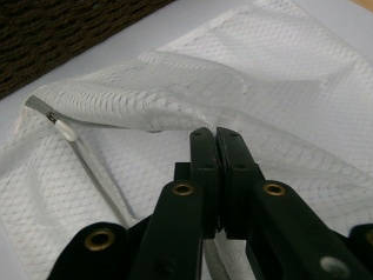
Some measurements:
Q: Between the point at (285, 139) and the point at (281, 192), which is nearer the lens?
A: the point at (281, 192)
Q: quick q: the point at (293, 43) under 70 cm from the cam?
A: yep
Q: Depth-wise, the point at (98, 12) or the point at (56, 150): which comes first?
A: the point at (56, 150)
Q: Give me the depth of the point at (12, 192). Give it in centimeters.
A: approx. 21.4 cm
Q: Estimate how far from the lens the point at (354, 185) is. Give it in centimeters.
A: approx. 19.8 cm
